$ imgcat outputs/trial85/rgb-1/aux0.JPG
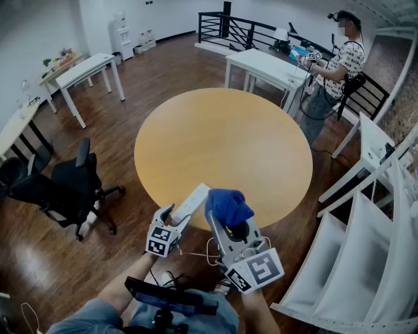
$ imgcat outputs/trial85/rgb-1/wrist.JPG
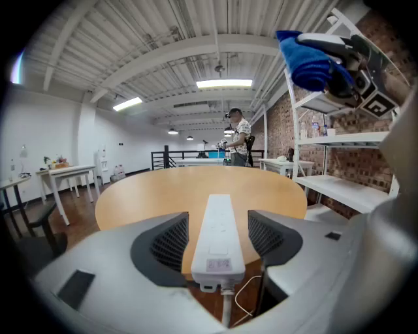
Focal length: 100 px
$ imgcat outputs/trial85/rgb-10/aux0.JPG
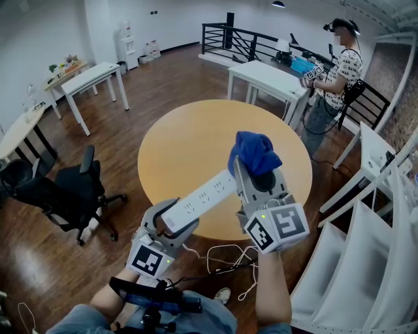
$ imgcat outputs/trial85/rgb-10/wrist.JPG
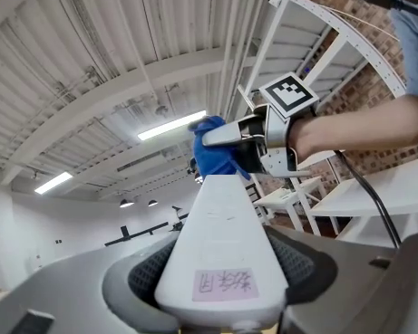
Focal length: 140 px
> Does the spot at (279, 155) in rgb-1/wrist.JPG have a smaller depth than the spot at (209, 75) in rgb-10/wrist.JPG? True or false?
False.
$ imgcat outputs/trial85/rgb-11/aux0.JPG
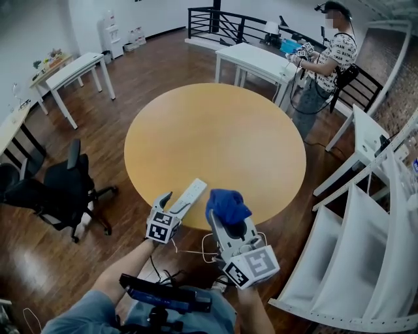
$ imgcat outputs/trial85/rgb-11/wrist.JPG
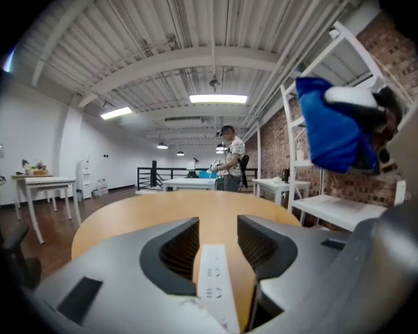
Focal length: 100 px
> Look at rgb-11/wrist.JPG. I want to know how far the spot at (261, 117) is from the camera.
9.5 feet.
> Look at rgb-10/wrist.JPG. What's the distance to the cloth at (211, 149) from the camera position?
0.7 feet.
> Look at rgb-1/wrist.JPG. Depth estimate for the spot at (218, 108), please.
11.5 feet.
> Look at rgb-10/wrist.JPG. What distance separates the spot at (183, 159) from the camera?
14.0 feet.
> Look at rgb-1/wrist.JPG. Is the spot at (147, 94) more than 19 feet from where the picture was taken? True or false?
False.
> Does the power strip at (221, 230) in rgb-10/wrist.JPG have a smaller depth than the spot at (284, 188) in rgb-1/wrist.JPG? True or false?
True.
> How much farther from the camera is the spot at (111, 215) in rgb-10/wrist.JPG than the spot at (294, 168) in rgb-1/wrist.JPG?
9.8 feet.
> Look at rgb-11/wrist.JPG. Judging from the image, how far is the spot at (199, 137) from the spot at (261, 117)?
9.0 feet.
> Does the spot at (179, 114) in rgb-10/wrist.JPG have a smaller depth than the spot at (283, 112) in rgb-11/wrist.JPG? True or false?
False.
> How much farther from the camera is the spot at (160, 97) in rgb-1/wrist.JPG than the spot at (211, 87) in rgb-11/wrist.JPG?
1.8 feet.
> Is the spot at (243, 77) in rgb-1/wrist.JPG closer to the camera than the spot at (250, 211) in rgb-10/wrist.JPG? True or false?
False.
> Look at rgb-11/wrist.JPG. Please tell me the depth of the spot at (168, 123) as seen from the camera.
11.5 feet.
